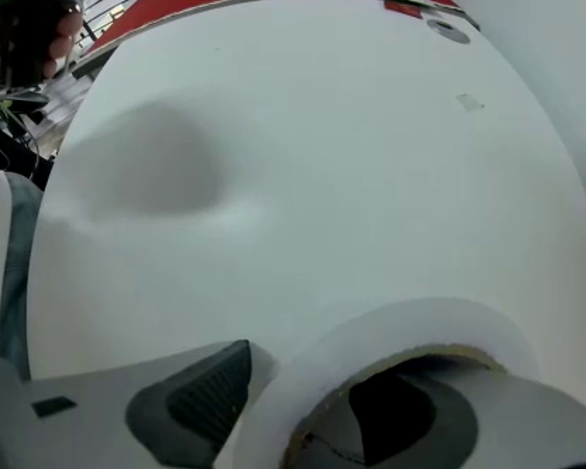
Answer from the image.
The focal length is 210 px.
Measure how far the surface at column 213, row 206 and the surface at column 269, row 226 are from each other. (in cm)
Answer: 3.9 cm
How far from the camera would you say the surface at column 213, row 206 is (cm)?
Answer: 12.6 cm
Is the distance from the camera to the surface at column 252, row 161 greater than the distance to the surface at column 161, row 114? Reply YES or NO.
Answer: NO
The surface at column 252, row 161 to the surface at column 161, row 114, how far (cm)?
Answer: 11.1 cm
